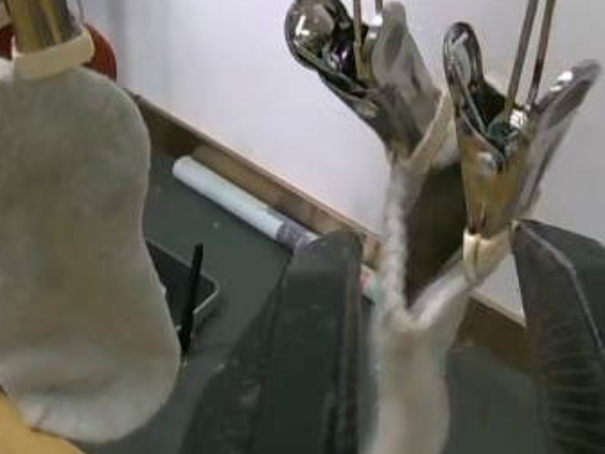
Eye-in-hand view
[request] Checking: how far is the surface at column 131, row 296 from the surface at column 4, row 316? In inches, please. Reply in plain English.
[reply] Around 2.0 inches.
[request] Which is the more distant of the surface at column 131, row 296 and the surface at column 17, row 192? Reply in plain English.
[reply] The surface at column 131, row 296 is farther.
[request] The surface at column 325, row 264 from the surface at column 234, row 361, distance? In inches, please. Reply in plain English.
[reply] Close to 0.7 inches.
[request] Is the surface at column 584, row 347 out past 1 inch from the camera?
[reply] yes
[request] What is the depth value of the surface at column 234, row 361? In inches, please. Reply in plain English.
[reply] 2.9 inches or so.
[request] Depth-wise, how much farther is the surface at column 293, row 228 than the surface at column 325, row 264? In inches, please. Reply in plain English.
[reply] It's 60.6 inches deeper.
